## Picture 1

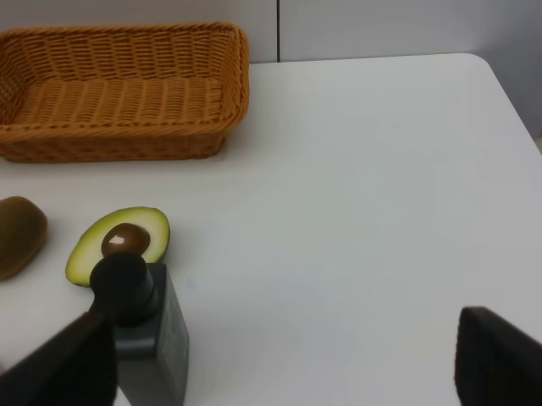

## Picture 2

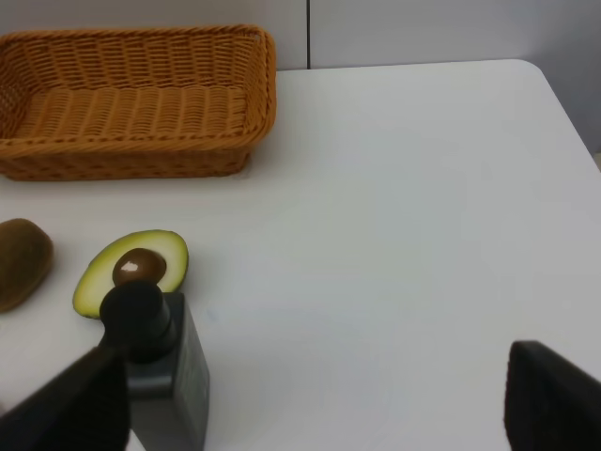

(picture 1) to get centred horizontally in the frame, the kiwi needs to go right.
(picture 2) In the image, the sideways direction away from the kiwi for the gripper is right.
